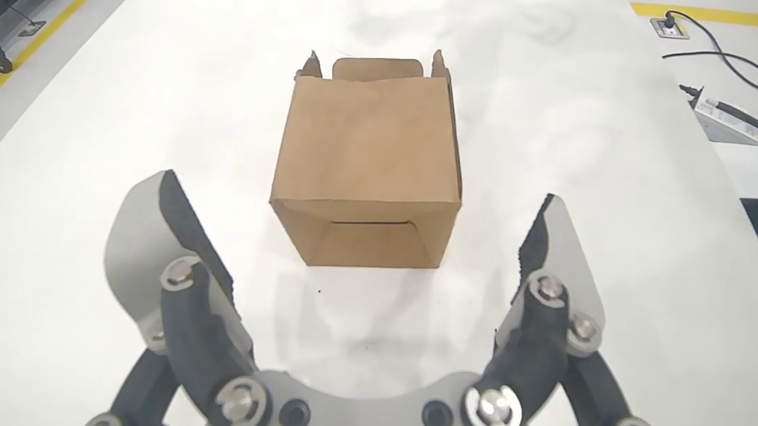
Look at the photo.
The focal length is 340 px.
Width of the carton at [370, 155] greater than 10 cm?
No
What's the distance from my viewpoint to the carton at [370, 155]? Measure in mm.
142 mm
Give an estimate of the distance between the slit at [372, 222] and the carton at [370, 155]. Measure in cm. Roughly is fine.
3 cm
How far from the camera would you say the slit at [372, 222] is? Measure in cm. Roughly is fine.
15 cm
